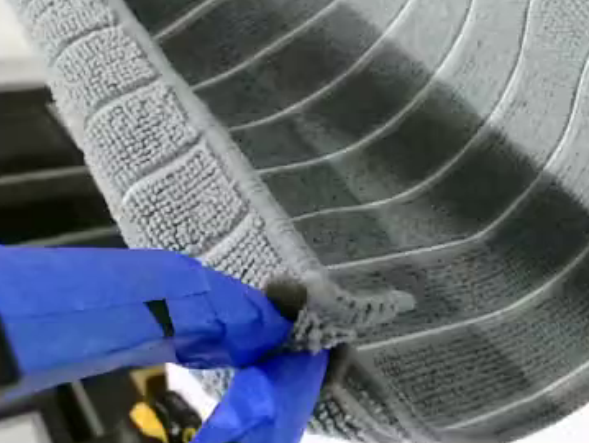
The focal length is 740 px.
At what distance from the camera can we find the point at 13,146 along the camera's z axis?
2.389 metres

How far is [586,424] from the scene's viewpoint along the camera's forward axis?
22.6cm

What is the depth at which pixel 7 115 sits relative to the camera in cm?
246.6

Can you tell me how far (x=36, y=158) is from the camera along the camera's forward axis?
2.393 metres

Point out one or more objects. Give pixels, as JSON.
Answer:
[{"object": "striped towel", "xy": [471, 156]}]
